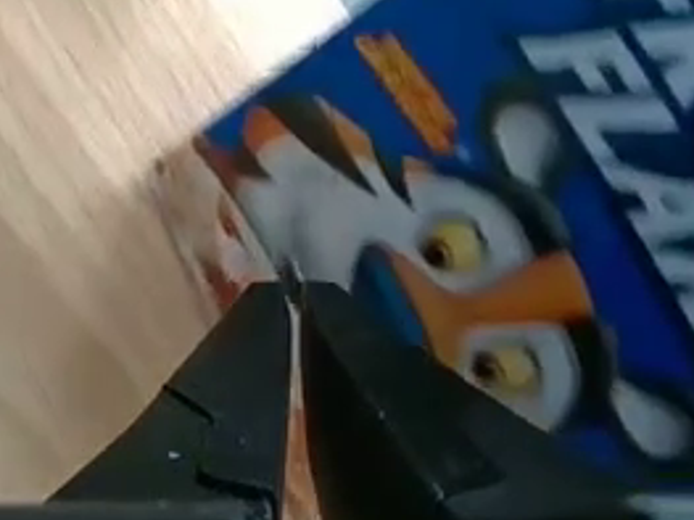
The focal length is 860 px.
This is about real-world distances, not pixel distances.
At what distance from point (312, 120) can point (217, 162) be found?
0.03 metres

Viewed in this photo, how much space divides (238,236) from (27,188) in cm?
3.7

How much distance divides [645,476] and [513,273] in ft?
0.08

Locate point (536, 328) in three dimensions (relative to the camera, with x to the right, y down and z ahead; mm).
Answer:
(20, 7, 97)

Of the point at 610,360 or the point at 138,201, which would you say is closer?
the point at 610,360

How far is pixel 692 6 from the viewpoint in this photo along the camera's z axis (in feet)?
0.23

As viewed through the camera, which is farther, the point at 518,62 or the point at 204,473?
the point at 518,62

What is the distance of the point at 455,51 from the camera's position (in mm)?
90

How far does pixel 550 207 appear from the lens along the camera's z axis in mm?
89

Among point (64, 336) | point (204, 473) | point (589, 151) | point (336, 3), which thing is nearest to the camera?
point (204, 473)

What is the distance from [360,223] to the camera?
0.11 meters

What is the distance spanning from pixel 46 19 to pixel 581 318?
0.341ft

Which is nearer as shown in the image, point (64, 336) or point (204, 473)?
point (204, 473)

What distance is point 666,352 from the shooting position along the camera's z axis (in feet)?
0.29

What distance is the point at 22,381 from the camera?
13.0cm

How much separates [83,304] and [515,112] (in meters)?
0.08

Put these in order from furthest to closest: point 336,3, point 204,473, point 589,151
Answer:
point 336,3 > point 589,151 > point 204,473

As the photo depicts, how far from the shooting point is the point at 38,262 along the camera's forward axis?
0.14 m

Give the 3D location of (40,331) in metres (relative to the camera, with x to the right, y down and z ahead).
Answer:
(-0.049, 0.011, 0.133)

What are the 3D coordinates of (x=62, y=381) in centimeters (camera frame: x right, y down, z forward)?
(-4.5, 1.9, 13.3)

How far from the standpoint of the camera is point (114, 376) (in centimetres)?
13.9

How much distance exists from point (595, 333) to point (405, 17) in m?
0.04

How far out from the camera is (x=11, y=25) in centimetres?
14.0
